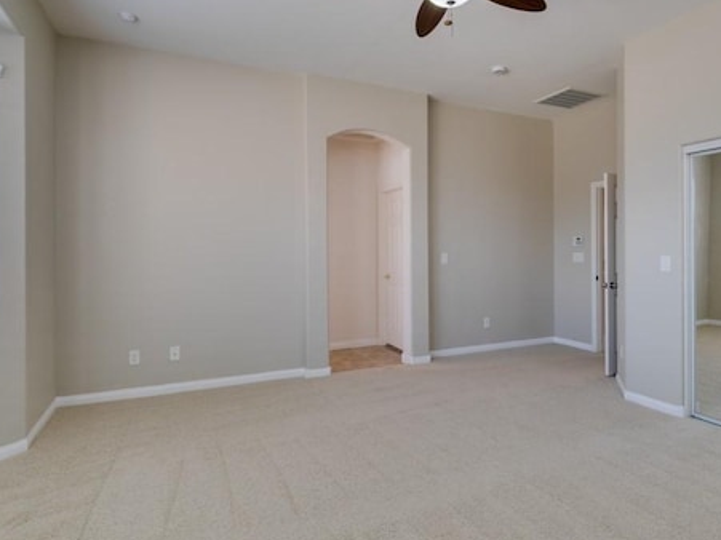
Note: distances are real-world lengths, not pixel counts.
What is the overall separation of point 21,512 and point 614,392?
14.0 feet

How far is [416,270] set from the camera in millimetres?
5245

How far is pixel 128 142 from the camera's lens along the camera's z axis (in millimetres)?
4268

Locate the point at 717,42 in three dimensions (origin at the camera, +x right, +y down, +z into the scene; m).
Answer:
(2.58, -1.65, 2.98)

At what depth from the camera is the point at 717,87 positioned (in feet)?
9.86

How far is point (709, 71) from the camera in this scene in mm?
3042

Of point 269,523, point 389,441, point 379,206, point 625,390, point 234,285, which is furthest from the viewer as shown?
point 379,206

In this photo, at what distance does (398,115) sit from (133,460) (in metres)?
4.02

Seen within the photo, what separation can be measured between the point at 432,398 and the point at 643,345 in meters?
1.86

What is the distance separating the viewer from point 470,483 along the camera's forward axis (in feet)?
8.40

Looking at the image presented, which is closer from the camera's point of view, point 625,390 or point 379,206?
point 625,390

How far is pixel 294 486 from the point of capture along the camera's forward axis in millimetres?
2650

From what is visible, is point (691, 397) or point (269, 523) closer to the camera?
point (269, 523)

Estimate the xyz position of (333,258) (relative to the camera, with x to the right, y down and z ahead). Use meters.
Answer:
(-0.34, -0.18, 6.40)

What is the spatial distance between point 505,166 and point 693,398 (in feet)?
11.6

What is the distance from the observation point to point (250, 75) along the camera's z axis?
4591 millimetres

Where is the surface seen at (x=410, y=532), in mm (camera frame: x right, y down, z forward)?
(241, 1214, 2158)

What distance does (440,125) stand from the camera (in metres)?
5.51

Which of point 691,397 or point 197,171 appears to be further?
point 197,171

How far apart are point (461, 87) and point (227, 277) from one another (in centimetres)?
320

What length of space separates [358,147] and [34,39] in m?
3.70

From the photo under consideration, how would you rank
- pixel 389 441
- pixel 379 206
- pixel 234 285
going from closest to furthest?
1. pixel 389 441
2. pixel 234 285
3. pixel 379 206

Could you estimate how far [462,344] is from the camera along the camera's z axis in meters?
5.71
